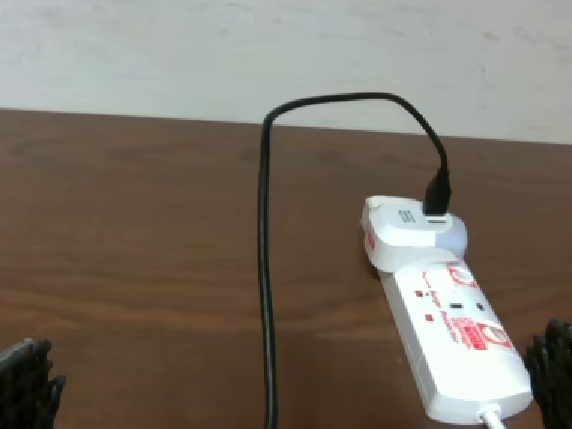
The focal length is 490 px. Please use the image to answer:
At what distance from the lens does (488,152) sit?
58.6cm

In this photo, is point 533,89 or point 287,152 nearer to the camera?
point 287,152

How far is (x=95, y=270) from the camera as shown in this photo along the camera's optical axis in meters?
0.35

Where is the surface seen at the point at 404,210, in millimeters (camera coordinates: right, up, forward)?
(86, 3, 357)

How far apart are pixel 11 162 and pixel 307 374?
0.36 meters

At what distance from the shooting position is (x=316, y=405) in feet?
0.91

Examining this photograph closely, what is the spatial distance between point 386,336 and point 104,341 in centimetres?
18.0

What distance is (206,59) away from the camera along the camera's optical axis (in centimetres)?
57.4

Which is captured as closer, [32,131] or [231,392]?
[231,392]

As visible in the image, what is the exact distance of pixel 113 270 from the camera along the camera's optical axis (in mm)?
354

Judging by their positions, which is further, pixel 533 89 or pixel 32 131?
pixel 533 89

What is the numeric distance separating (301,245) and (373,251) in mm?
70

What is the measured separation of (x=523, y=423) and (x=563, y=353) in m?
0.23

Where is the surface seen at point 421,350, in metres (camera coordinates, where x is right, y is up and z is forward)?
(0.080, -0.081, 0.294)

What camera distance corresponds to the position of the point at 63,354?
0.29m

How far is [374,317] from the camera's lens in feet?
1.11

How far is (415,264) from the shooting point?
1.128 ft
